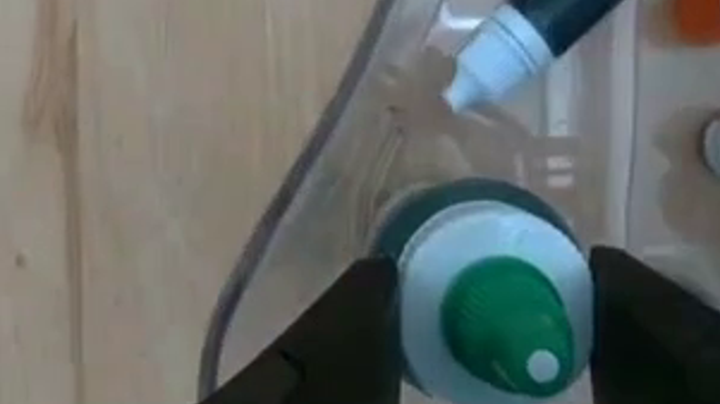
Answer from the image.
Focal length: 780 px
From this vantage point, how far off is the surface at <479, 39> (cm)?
17.4 cm.
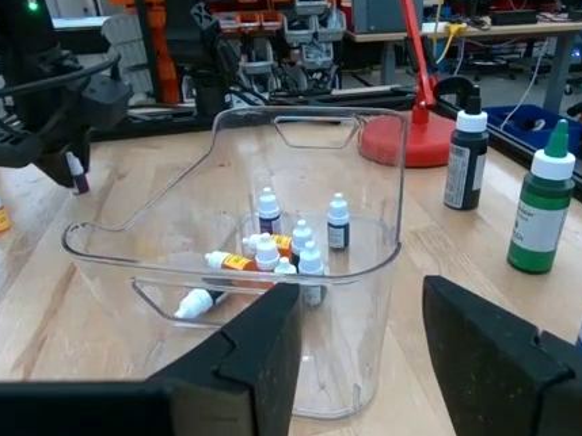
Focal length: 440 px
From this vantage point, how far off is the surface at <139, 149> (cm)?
65.4 cm.
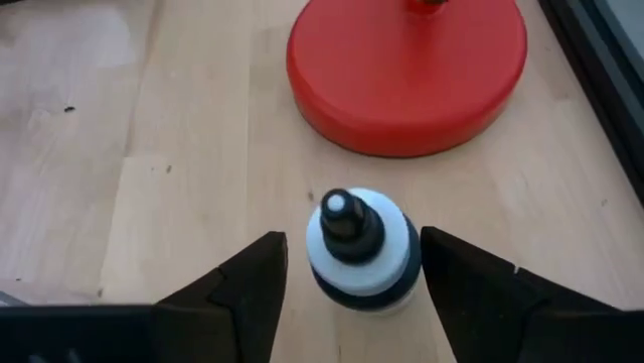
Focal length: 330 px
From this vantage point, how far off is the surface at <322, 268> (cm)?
10.0 cm.
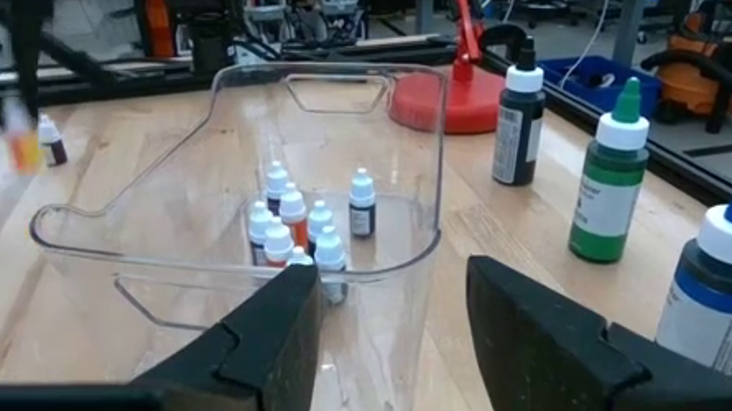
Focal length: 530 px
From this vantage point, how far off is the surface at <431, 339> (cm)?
30.3 cm.
